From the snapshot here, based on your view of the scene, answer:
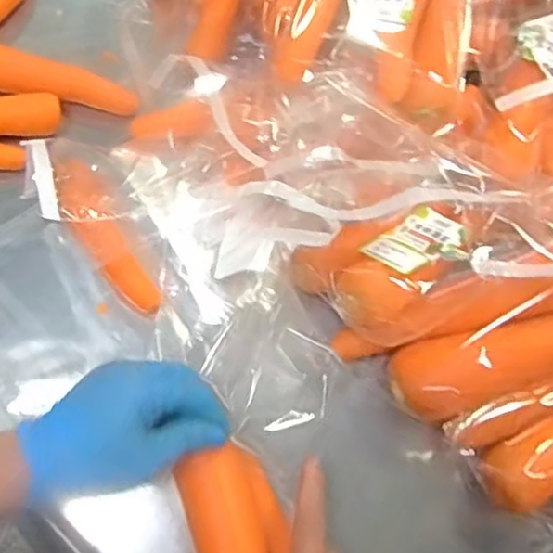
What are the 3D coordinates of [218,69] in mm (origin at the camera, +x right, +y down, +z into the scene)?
(-50, -172, 538)

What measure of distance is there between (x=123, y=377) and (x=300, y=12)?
33.5cm

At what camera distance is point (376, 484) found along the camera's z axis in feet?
1.81

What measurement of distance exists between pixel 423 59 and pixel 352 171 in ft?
0.51

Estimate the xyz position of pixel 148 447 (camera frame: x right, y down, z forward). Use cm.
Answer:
(-8.1, 10.5, 40.8)

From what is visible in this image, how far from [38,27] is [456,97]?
1.330ft

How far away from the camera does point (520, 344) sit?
529 millimetres

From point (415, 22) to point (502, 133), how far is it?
0.12 metres

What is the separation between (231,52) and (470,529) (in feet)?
1.50

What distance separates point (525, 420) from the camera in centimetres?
54.9

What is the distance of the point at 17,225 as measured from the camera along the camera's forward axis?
562mm

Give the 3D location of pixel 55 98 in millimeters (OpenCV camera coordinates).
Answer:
(-206, -166, 580)

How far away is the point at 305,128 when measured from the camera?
542mm

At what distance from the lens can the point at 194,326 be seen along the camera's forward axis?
55.8 cm

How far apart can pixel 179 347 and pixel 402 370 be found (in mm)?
172

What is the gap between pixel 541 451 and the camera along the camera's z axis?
0.54 meters

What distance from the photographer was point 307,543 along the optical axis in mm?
432

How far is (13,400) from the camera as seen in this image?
0.51m
